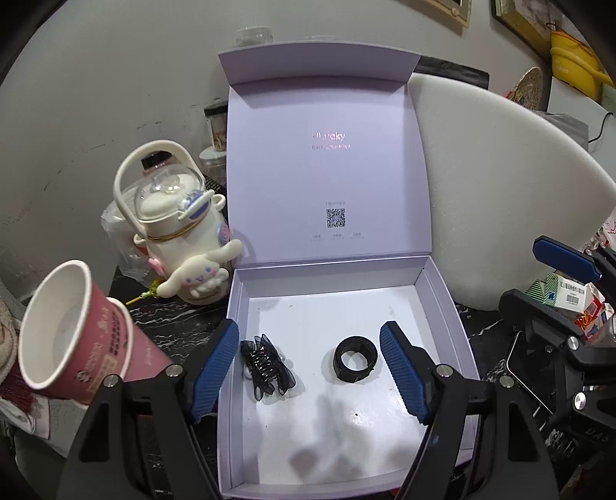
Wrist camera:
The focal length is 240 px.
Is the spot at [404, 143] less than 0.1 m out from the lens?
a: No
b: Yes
a
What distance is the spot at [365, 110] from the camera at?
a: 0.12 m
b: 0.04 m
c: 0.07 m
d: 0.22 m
d
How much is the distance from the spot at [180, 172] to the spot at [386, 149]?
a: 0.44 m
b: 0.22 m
b
